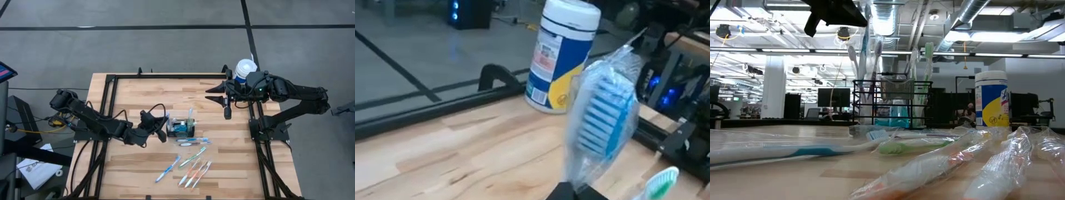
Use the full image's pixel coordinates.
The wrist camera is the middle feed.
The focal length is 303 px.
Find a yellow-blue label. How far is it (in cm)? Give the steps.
Location: (562, 55)
Edges: (547, 107), (565, 38)
Size in pixels = sqrt((565 - 547)^2 + (107 - 38)^2) = 71 px
Physical size ≈ 14.0 cm
Distance = focal length * physical size / size in pixels = 303 * 14.0 / 71 = 59.7 cm
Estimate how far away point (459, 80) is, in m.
2.563
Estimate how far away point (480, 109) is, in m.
0.581
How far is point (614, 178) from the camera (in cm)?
50.4
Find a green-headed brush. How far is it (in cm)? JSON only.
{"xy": [656, 186], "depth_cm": 22.4}
